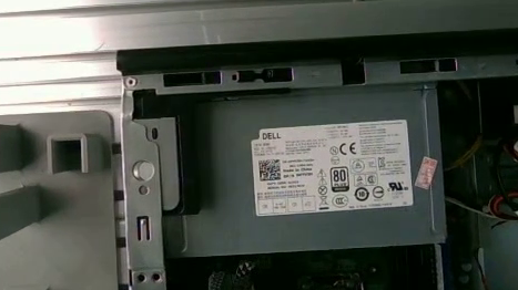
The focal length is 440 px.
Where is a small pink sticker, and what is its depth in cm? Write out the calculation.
Pixel: (428, 167)
Endpoints: (421, 188), (431, 158)
Size in pixels = sqrt((431 - 421)**2 + (188 - 158)**2) = 32 px
Real size ~ 1.5 cm
Depth = focal length * real size / size in pixels = 440 * 1.5 / 32 = 20.6 cm
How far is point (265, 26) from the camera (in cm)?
37.3
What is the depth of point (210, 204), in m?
0.21
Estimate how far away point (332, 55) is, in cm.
20.5
